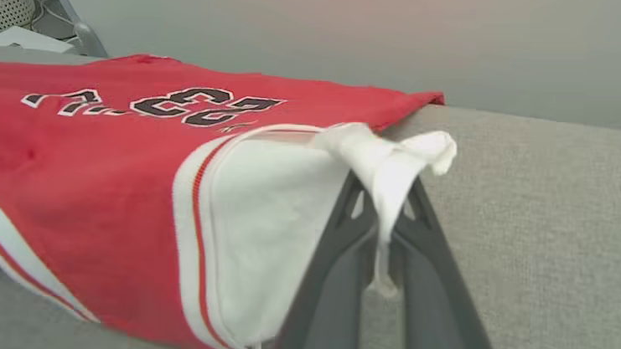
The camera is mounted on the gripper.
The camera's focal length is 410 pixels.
The camera sees the point at column 517, row 216 at a depth of 242 mm.
Seen from the camera, the garment at column 41, row 162 lies at a depth of 215 mm.
The point at column 206, row 203 lies at roughly 159 mm from the camera.
The camera sees the point at column 184, row 37 at a depth of 694 mm.
Along the camera's viewing axis, the point at column 240, row 259 is 163 mm out.
The camera sees the point at column 471, row 136 at a depth of 299 mm.
Along the camera's viewing axis, the point at column 489, row 206 is 249 mm out.
